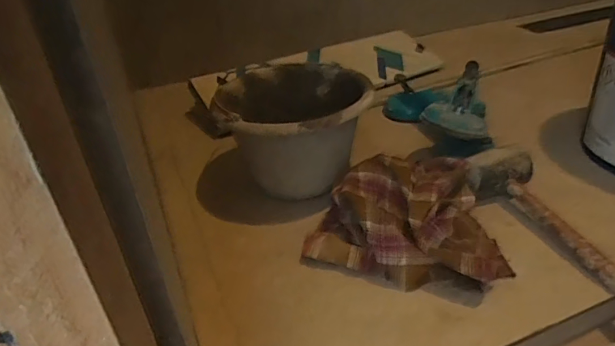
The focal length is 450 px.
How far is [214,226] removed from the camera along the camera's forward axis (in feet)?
2.35

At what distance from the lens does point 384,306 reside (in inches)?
21.62

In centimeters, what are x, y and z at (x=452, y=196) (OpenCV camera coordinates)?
(21.2, 3.4, 66.4)

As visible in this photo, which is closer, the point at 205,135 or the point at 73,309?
the point at 73,309

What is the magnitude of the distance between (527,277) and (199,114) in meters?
0.73

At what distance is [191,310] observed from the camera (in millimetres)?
574

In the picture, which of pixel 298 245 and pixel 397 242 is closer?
pixel 397 242

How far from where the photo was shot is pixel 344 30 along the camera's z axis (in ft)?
5.81

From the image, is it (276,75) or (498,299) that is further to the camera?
(276,75)

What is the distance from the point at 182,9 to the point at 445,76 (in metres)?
0.77

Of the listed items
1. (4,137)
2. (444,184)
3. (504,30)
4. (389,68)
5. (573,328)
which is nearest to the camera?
(4,137)

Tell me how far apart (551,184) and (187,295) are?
1.955ft

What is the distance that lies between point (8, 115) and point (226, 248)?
0.59 meters

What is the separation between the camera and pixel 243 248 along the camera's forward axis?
26.39 inches

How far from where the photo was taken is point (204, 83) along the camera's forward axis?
101.0cm

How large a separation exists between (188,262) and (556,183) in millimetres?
598

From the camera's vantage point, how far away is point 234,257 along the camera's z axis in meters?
0.66

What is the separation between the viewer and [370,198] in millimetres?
618

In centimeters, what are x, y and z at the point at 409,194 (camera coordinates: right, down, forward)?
(14.1, 3.0, 62.9)

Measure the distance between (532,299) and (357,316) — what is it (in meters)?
0.22

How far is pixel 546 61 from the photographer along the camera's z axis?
119.7cm

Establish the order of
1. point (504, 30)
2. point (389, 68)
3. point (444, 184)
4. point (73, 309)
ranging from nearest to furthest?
point (73, 309), point (444, 184), point (389, 68), point (504, 30)

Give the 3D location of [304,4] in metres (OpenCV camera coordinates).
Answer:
(-0.011, -0.593, 1.604)
